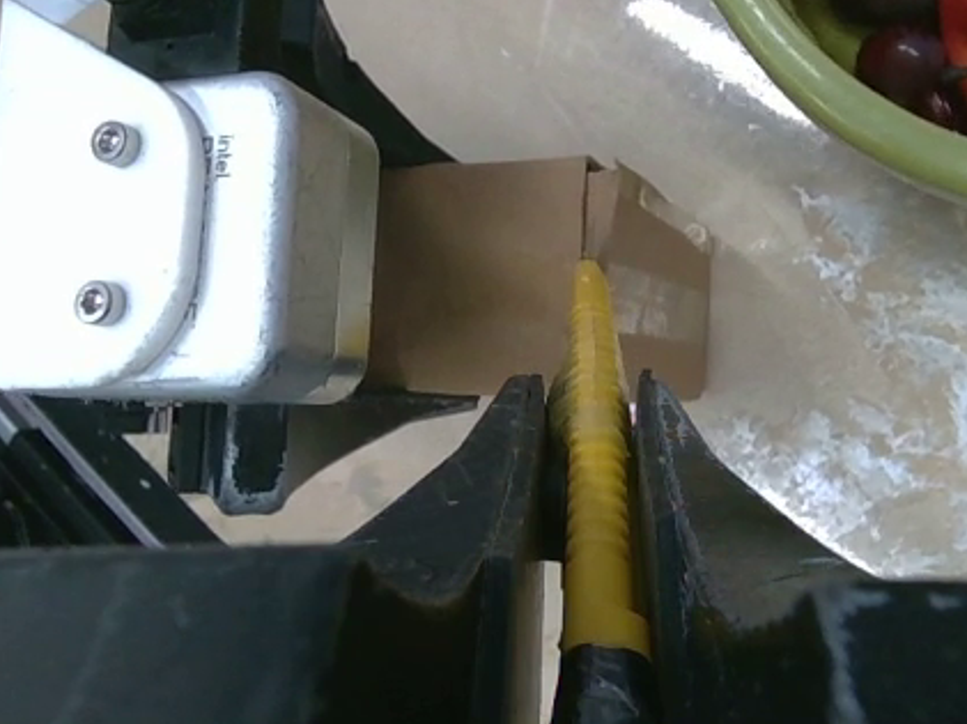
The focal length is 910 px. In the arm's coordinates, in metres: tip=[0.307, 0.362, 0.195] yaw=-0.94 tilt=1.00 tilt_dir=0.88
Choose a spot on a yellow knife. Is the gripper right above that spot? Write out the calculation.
Yellow knife: at (596, 414)
Where the gripper would land: (784, 375)
Offset right in the picture ≈ 0.010 m (measured in the arm's xy plane; from this camera angle, the point appears left of the landing spot)
Offset up in the picture ≈ -0.001 m
Picture right, in the arm's axes = (cos(yaw), sin(yaw)) = (cos(-0.94), sin(-0.94)) = (0.590, -0.808)
Picture up, in the arm's axes = (-sin(yaw), cos(yaw)) = (0.808, 0.590)
Move = offset right × picture right + offset up × picture up = 0.010 × (0.590, -0.808) + (-0.001) × (0.808, 0.590) = (0.005, -0.009) m
Target = tip + move = (0.307, 0.362) + (0.005, -0.009) = (0.312, 0.353) m
Length of the move = √(0.005² + (-0.009)²) = 0.010 m
Lined up (within 0.02 m)? 0.010 < 0.02, so yes
